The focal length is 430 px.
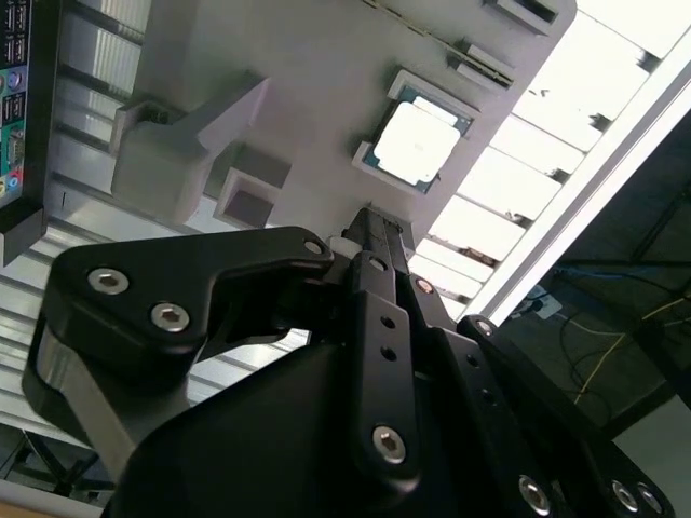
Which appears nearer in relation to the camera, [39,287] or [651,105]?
[651,105]

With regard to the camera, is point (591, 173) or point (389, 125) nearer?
point (389, 125)

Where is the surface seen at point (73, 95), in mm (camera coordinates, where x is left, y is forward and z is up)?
(177, 278, 106)

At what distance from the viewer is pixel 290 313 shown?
112mm

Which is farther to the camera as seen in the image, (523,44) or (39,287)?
(39,287)

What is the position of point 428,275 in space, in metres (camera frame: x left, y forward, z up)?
(-0.067, 0.339, -0.015)

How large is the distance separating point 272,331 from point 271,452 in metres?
0.05

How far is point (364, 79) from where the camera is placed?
25.9cm

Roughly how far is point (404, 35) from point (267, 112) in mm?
95

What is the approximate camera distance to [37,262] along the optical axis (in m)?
0.35

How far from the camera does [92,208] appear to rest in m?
0.32

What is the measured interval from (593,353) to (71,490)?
2101 mm

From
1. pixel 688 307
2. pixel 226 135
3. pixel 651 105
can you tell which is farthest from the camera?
pixel 688 307

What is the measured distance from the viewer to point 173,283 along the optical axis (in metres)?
0.08

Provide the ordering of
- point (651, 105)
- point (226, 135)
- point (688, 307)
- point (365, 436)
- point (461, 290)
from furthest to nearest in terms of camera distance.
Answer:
point (688, 307)
point (461, 290)
point (651, 105)
point (226, 135)
point (365, 436)

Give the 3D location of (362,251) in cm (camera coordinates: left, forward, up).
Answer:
(-0.5, 12.4, 0.1)

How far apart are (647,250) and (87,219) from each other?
4.569 feet

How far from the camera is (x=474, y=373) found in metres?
0.09

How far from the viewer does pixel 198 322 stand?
0.238ft

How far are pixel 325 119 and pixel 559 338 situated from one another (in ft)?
4.65

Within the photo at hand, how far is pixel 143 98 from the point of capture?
0.27 metres

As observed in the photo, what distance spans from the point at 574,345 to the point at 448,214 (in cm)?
137.5

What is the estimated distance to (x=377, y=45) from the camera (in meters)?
0.25
